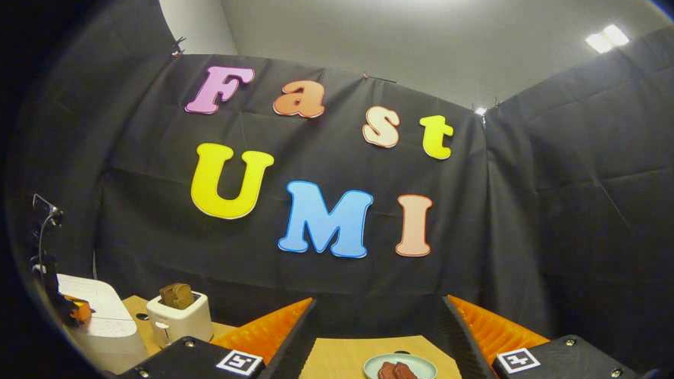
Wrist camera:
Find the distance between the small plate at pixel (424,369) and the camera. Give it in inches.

17.9 in.

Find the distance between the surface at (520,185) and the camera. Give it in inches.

33.7 in.

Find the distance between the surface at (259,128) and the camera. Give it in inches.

38.4 in.

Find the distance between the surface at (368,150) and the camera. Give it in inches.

40.6 in.

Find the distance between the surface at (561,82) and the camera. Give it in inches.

26.8 in.

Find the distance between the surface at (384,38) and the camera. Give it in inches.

76.0 in.

